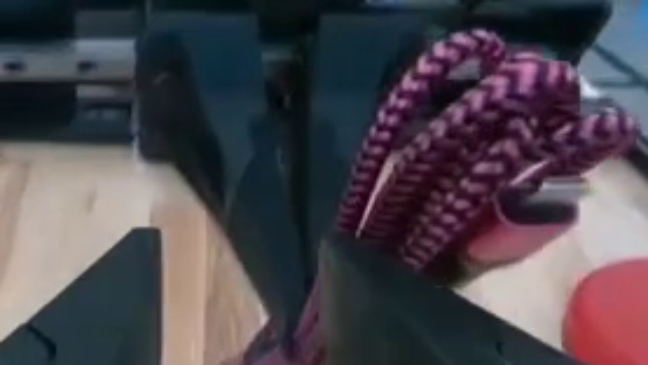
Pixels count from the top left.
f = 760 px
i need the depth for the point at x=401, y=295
86 mm
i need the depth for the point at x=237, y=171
182 mm
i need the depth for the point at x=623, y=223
608 mm
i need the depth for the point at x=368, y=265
96 mm
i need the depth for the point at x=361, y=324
91 mm
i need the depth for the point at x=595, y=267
552 mm
